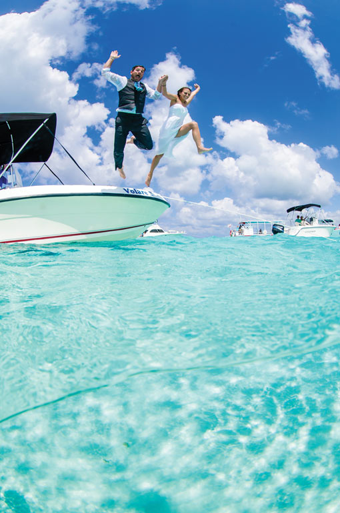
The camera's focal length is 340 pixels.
The span of the man's white shirt from edge to edge is 0.46 meters.
From the image, the width of the white dress is estimated at 0.38 meters.
